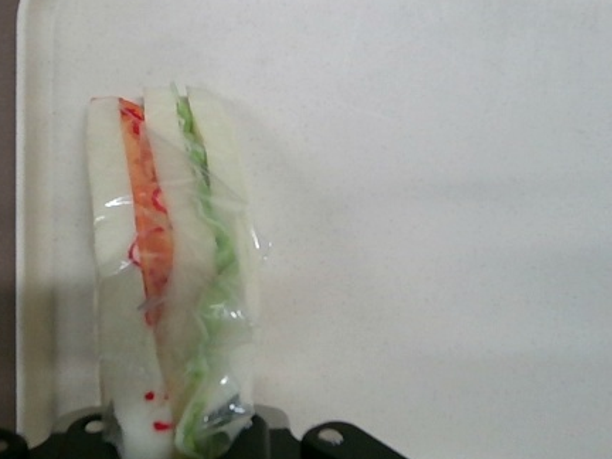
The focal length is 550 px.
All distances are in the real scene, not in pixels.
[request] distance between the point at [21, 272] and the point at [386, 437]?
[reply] 0.161 m
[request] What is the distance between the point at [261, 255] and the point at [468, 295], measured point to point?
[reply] 0.088 m
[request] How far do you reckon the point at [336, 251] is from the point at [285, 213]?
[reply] 0.026 m
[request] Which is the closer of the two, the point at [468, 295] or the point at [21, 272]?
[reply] the point at [21, 272]
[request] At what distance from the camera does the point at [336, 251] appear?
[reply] 0.227 m
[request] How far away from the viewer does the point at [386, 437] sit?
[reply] 0.238 m
